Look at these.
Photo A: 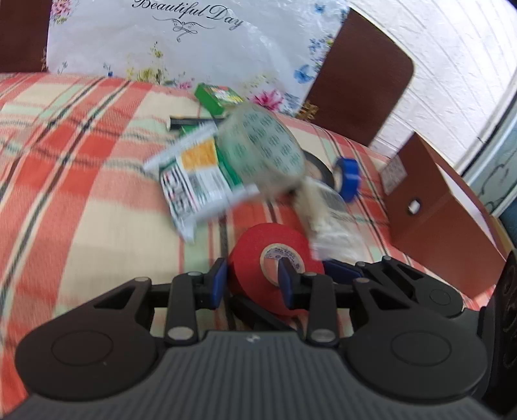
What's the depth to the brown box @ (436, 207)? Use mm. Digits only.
206
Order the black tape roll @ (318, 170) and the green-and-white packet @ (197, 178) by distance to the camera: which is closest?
green-and-white packet
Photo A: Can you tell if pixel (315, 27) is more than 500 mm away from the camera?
No
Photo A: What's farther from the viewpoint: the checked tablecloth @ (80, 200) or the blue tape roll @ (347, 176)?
blue tape roll
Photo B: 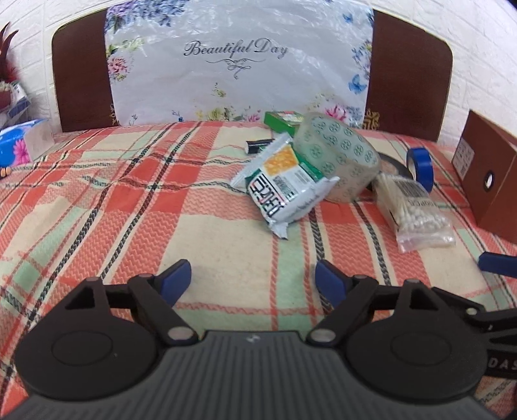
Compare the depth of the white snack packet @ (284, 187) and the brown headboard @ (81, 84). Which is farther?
brown headboard
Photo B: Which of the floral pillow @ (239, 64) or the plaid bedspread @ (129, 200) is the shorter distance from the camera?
plaid bedspread
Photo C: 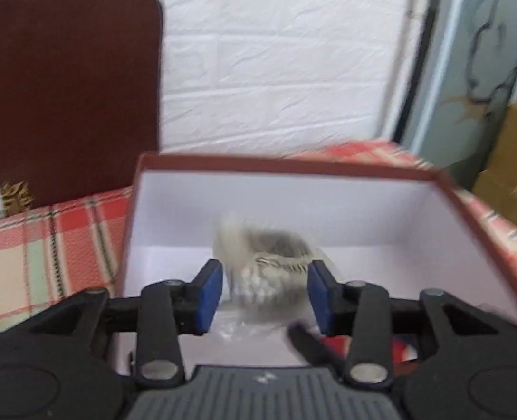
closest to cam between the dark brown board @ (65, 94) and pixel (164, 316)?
pixel (164, 316)
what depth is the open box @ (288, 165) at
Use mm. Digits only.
282
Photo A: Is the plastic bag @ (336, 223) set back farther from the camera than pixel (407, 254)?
No
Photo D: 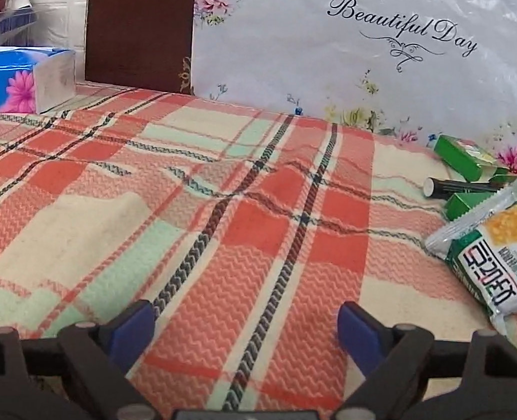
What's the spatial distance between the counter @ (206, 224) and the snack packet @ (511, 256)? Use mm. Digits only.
167
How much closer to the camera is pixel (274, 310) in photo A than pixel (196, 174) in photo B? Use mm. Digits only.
101
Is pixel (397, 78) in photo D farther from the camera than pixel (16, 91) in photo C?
Yes
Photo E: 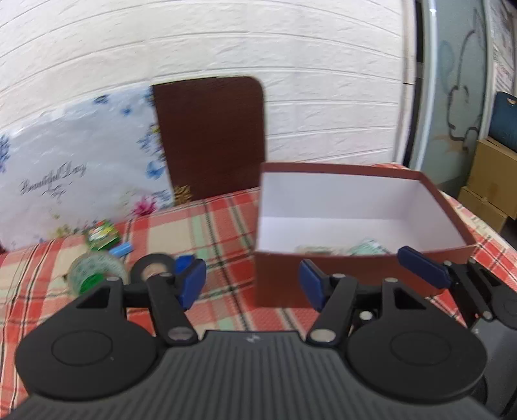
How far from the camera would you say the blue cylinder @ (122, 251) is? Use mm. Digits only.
332
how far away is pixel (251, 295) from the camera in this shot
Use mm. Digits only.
284
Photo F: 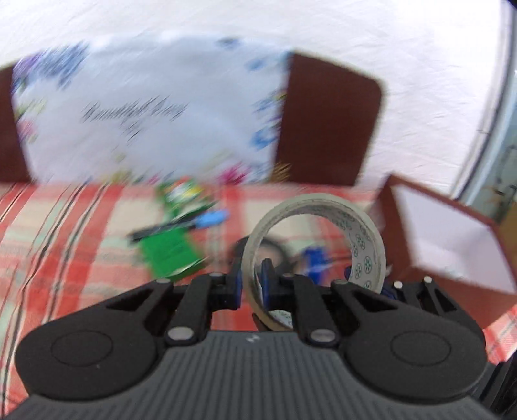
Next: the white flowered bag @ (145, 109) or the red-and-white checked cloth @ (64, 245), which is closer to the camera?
red-and-white checked cloth
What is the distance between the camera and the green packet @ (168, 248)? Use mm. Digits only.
252
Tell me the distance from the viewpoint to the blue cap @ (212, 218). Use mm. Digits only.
311
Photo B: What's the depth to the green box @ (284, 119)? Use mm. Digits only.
311
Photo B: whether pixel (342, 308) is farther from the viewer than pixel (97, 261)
No
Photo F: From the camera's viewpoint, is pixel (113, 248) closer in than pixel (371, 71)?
Yes
